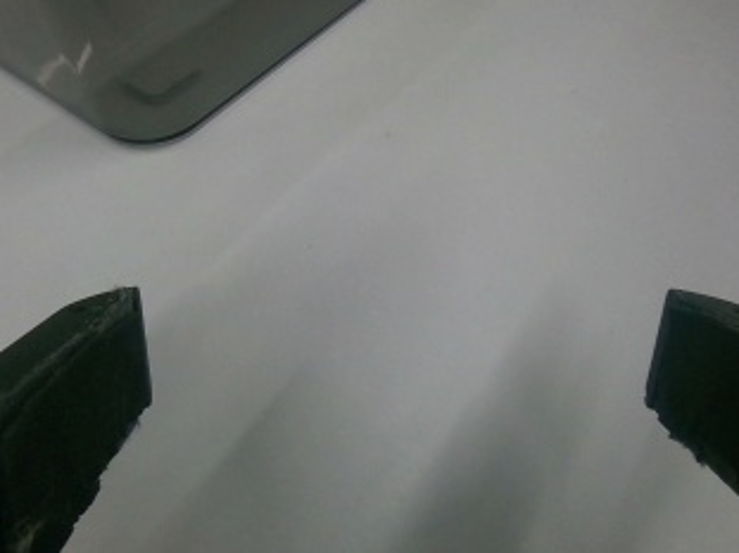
Which lies at the greater depth: the surface at (143, 117) or the surface at (264, 250)? The surface at (143, 117).
Let me know the depth of the surface at (169, 388). Roughly 127 mm.
camera to the surface at (583, 226) distance pls Roughly 158 mm.
Depth of the surface at (291, 172) from the viewer? Roughly 164 mm.
Could you check if the surface at (626, 243) is closer to the camera than 70 mm? Nope.
